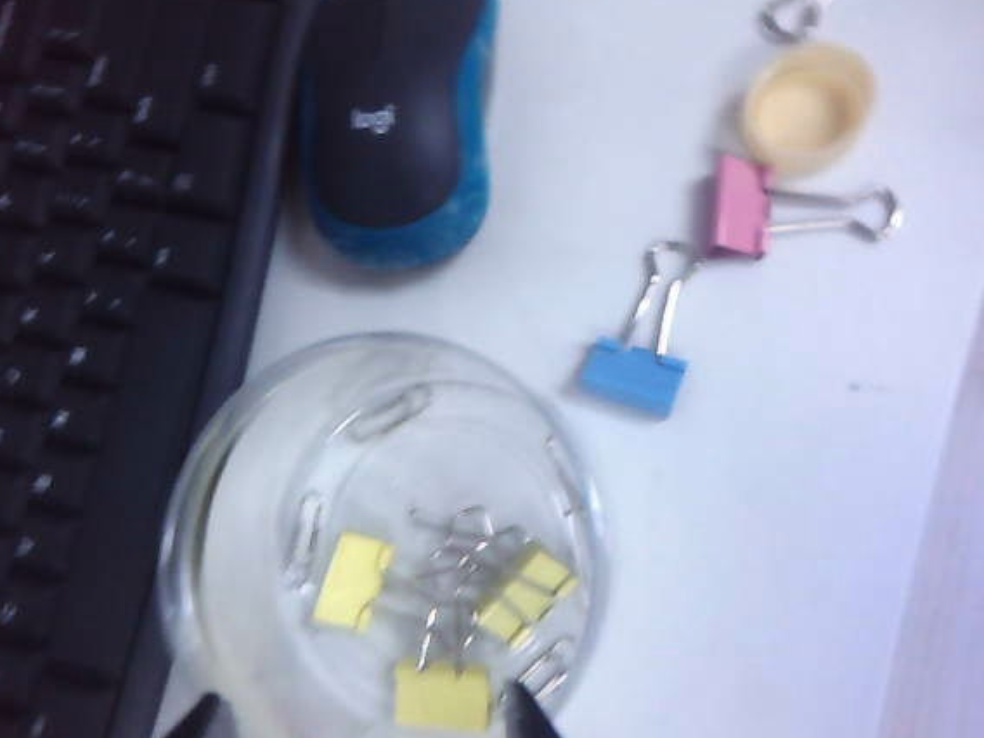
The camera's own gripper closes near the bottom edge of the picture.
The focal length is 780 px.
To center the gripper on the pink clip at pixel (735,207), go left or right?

Right, no doubt.

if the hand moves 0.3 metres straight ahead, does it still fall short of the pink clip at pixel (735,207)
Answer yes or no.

No

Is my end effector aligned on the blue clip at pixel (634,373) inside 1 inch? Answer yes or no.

No

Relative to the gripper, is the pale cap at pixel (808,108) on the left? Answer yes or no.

No

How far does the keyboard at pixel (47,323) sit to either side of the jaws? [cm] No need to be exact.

11 centimetres to the left, approximately.

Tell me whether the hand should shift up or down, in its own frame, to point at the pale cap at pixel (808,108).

For pointing at the pale cap at pixel (808,108), the required vertical shift in gripper coordinates is up.

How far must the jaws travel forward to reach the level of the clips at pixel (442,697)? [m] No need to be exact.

Roughly 0.09 metres.

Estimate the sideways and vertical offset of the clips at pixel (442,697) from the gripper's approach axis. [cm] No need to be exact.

The sideways and vertical offset from the gripper's axis to the clips at pixel (442,697) is 1 centimetre to the right and 10 centimetres down.

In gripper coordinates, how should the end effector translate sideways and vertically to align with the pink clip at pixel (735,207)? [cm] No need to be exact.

Move 9 centimetres to the right and 2 centimetres up.

